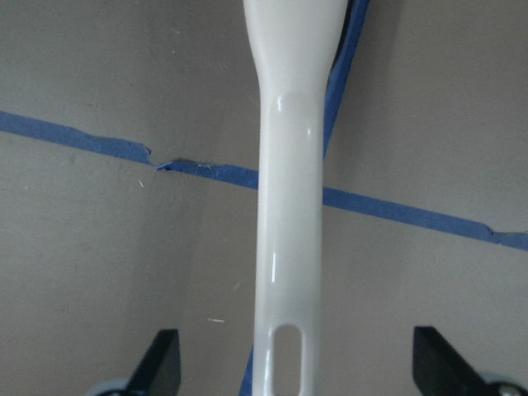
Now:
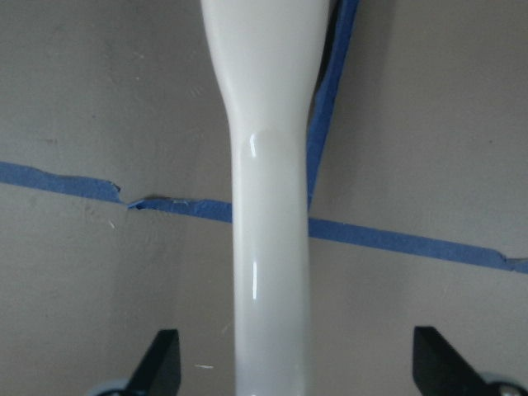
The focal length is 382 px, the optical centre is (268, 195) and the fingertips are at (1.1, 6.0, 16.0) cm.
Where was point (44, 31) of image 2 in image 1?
[94, 6]
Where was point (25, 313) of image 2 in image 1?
[57, 263]
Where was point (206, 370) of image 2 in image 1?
[217, 324]
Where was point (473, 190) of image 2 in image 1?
[466, 168]
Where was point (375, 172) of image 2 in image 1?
[380, 147]
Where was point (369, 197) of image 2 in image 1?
[373, 170]
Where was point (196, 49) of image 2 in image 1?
[227, 28]
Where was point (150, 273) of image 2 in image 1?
[173, 230]
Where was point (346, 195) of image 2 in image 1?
[353, 167]
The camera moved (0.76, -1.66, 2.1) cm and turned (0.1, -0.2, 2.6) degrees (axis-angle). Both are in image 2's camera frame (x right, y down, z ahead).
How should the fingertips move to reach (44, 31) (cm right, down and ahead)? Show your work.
Match in image 1: (94, 6)
Lens distortion: small
Corrected for the turn = (94, 6) rotated by (-0.1, 0.2, -2.6) degrees = (87, 15)
Parallax in x = 87 − 44 = 43 px
Pixels from centre = 87 − 268 = -181 px
Depth = (focal length × move right − pixels from centre × move ahead) / parallax = (382 × 0.76 − (-181) × 2.1) / 43 = (290.32 − (-380.1)) / 43 = 670.42 / 43 = 15.6 cm
Right of the camera = (x − centre x) × depth / focal length = (44 − 268) × 15.6 / 382 = -9.1 cm
Down from the camera = (y − centre y) × depth / focal length = (31 − 195) × 15.6 / 382 = -6.7 cm
From the fingertips = (right, down, depth) − fingertips = (-9.1, -6.7, 15.6) − (1.1, 6.0, 16.0) = (-10.2, -12.7, -0.4) cm
Between the fingers? no
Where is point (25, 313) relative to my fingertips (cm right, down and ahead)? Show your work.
Match in image 1: (57, 263)
Lens distortion: small
Corrected for the turn = (57, 263) rotated by (-0.1, 0.2, -2.6) degrees = (62, 273)
Parallax in y = 273 − 313 = -40 px
Pixels from centre = 273 − 195 = 78 px
Depth = (focal length × move down − pixels from centre × move ahead) / parallax = (382 × (-1.66) − 78 × 2.1) / (-40) = (-634.12 − 163.8) / (-40) = -797.92 / (-40) = 19.9 cm
Right of the camera = (x − centre x) × depth / focal length = (25 − 268) × 19.9 / 382 = -12.7 cm
Down from the camera = (y − centre y) × depth / focal length = (313 − 195) × 19.9 / 382 = 6.1 cm
From the fingertips = (right, down, depth) − fingertips = (-12.7, 6.1, 19.9) − (1.1, 6.0, 16.0) = (-13.8, 0.1, 3.9) cm
Between the fingers? no
